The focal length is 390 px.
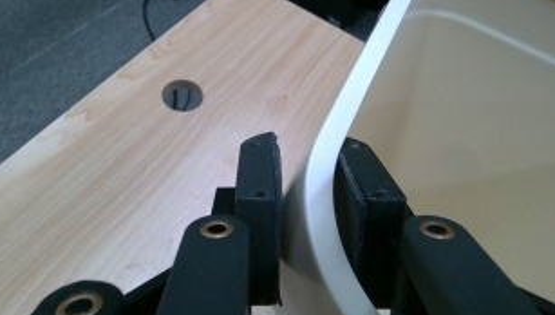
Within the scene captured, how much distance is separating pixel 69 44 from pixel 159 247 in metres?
1.176

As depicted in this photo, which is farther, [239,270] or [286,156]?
[286,156]

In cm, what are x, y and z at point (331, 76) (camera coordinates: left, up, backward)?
(-7.4, 11.1, -53.7)

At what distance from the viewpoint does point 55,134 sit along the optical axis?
0.411 m

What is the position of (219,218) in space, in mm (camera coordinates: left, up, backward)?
(11, -11, -74)

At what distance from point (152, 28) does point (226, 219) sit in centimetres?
146.8

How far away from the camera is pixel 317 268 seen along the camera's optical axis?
7.5cm

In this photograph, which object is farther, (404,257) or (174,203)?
(174,203)

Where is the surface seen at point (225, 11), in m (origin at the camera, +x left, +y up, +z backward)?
(0.076, 0.212, -0.561)

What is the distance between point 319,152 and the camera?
0.087 meters

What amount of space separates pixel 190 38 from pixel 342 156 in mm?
476

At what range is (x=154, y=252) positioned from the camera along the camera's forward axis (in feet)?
1.216

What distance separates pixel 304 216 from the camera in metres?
0.080

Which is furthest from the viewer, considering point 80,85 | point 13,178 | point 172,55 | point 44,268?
point 80,85

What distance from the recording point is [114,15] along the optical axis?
1.386m

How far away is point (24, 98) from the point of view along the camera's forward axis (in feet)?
3.750

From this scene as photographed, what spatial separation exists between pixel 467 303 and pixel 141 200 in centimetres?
37.7

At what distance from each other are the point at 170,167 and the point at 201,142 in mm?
47

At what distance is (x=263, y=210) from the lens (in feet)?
0.253

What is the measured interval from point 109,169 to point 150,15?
3.902ft

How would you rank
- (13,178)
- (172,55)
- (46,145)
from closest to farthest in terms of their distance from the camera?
(13,178), (46,145), (172,55)

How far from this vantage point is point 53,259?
34.9cm
